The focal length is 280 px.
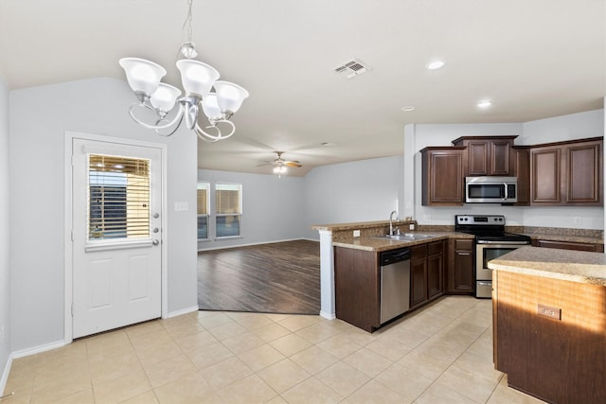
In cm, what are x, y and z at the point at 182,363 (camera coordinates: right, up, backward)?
(-101, -135, -230)

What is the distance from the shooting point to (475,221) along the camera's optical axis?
426 centimetres

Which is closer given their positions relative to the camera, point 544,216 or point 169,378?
point 169,378

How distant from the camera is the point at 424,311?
3359 mm

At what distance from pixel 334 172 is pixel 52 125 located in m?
7.21

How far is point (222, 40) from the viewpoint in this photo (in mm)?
2102

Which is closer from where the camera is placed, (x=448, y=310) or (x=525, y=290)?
(x=525, y=290)

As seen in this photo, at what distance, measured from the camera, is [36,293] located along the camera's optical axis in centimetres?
251

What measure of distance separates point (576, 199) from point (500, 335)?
2.92 meters

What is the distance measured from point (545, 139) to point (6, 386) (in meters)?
6.57

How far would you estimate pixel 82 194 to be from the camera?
274 centimetres

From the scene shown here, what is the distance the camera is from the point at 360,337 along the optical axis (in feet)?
8.98

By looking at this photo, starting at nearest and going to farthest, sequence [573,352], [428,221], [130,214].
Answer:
[573,352]
[130,214]
[428,221]

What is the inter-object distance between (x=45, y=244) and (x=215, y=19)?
252cm

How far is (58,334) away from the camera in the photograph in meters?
2.60

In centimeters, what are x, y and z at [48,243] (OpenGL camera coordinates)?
(-237, -39, -257)

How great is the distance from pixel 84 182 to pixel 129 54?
134cm

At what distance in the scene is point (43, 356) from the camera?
243 cm

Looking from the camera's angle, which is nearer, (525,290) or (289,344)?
(525,290)

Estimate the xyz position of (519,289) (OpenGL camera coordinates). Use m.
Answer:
(1.48, -0.60, -1.89)

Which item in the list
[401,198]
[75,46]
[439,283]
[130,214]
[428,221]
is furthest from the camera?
[401,198]

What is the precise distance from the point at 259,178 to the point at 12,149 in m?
6.56

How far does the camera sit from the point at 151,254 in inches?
124
